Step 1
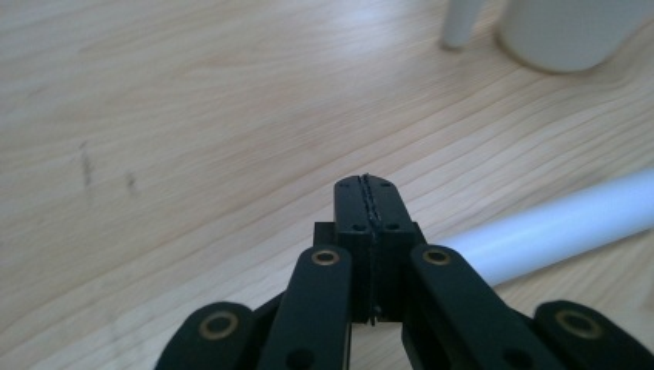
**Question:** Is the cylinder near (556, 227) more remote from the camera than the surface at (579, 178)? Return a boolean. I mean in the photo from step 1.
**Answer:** false

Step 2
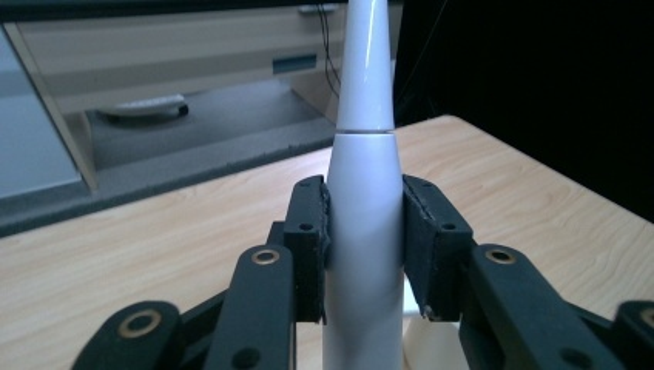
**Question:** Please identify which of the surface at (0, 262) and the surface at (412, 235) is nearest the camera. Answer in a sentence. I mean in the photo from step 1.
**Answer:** I'd say the surface at (412, 235).

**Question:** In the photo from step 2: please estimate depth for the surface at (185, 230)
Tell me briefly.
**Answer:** Maybe 37.6 cm.

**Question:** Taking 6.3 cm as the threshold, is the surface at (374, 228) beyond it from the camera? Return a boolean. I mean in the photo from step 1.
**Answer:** true

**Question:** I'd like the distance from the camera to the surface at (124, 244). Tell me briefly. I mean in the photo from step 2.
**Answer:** About 35.5 cm from the camera.

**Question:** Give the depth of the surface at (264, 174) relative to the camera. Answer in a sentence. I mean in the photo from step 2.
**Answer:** The depth is 46.2 cm.

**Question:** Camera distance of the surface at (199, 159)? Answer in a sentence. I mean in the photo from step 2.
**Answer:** It's 150.5 cm away.

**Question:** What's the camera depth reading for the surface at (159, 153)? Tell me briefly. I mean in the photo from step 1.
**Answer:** Approximately 18.3 cm.

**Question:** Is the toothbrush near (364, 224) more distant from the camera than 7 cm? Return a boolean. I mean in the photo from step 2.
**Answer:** true

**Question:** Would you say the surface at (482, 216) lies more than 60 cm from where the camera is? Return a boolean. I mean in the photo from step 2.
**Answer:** false

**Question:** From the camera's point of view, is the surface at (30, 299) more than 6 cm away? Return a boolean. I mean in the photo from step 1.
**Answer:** true

